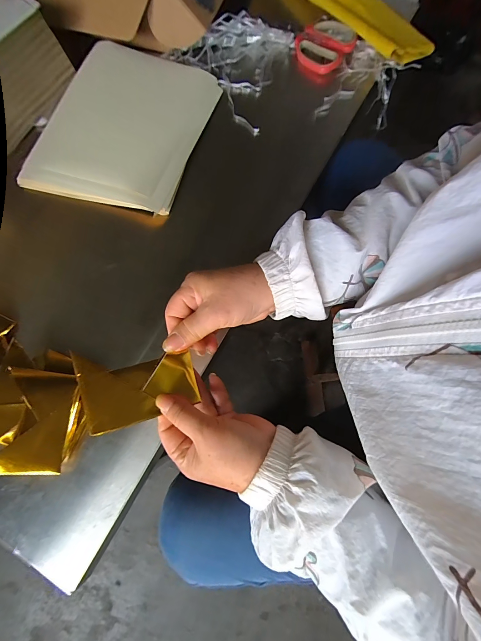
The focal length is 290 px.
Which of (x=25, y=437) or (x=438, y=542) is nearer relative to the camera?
(x=438, y=542)

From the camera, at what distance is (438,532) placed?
13.8 centimetres

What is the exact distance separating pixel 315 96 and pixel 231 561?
0.63 metres

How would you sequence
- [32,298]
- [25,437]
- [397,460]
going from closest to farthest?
[397,460] → [25,437] → [32,298]

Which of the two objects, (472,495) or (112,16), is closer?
(472,495)

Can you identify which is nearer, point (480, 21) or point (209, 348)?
point (209, 348)

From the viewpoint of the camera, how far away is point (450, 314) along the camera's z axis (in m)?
0.16

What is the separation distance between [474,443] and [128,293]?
0.36 m

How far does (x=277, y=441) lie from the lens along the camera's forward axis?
0.23 m

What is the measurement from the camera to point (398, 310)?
0.20m

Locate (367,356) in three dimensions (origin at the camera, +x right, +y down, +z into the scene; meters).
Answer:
(0.099, 0.028, 0.225)

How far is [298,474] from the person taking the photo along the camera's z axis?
20.6 cm

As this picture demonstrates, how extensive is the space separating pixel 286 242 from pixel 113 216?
10.26 inches

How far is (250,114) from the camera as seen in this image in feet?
1.41

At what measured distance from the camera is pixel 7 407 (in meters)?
0.30

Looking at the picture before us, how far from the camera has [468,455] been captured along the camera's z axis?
14.3cm

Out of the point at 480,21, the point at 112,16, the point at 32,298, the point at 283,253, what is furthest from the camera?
the point at 480,21

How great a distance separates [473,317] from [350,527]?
6.36 inches

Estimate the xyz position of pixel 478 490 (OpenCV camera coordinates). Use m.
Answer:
(0.113, 0.081, 0.137)

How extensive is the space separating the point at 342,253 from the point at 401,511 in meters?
0.18

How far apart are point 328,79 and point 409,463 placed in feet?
1.77

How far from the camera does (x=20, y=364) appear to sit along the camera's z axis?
314 mm

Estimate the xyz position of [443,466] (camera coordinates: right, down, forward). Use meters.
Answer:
(0.109, 0.078, 0.154)
